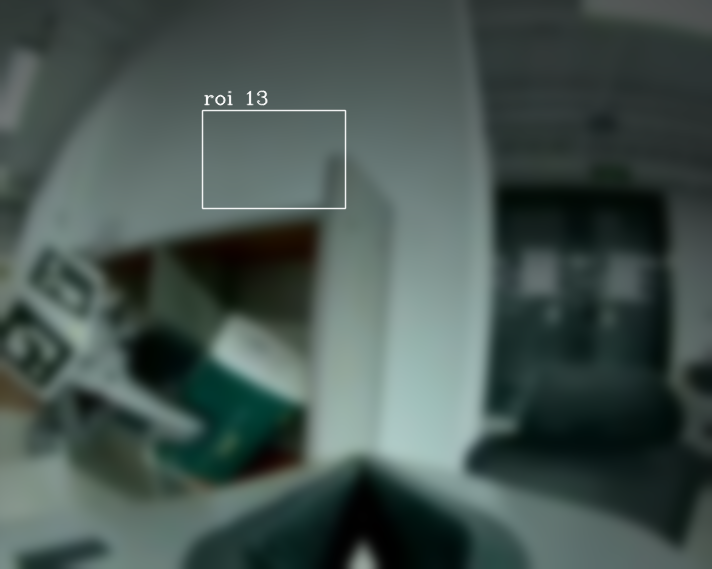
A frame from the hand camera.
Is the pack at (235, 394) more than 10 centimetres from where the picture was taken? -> yes
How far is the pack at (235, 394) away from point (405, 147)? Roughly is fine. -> 35 centimetres
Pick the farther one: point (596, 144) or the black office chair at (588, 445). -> point (596, 144)
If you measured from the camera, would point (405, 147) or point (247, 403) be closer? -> point (247, 403)
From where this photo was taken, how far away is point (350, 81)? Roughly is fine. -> 43 centimetres
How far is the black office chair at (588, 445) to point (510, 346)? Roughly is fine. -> 244 centimetres
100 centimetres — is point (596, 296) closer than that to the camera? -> no
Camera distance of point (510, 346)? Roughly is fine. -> 259 centimetres
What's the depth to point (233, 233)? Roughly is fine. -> 29 centimetres
